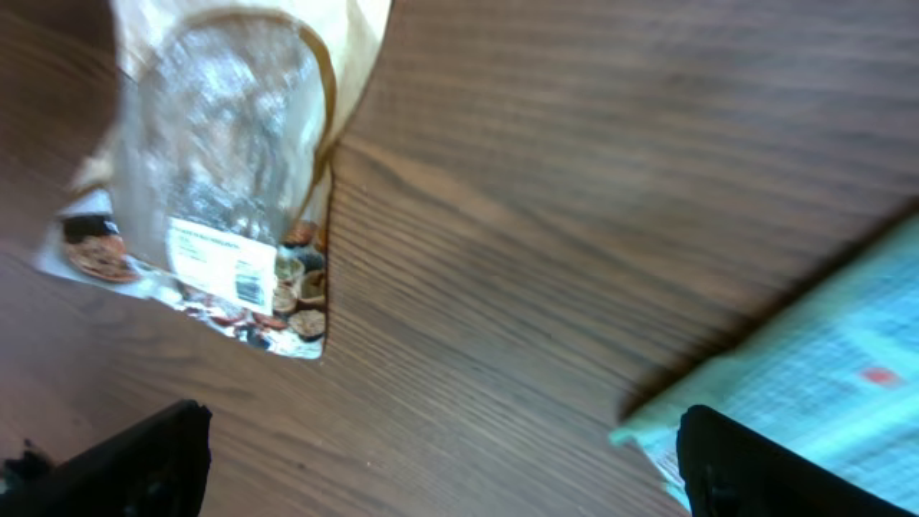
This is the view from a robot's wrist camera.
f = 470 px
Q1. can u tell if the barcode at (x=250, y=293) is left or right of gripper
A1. left

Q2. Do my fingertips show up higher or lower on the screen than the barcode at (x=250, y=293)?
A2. lower

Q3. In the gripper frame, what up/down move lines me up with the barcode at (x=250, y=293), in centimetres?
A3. down: 3.5 cm

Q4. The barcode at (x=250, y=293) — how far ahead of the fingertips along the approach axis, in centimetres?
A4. 11.8 cm

